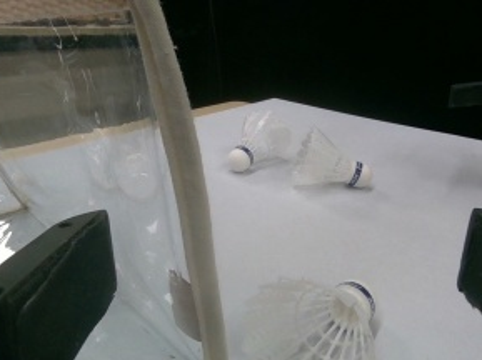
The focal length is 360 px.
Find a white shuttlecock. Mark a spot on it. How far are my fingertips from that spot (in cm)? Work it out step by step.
Where the fingertips would meet: pixel (279, 223), depth: about 11.4 cm
White shuttlecock: pixel (314, 322), depth: about 21.7 cm
Ahead = object depth - fingertip depth = 21.7 - 11.4 = 10.3 cm
Right of the fingertips: about 2.9 cm
Down from the fingertips: about 6.6 cm
Total distance = sqrt(ahead^2 + right^2 + down^2) = sqrt(10.3^2 + 2.9^2 + 6.6^2) = 12.6 cm
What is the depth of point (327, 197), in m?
0.360
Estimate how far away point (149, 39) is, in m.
0.101
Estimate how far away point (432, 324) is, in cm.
22.0
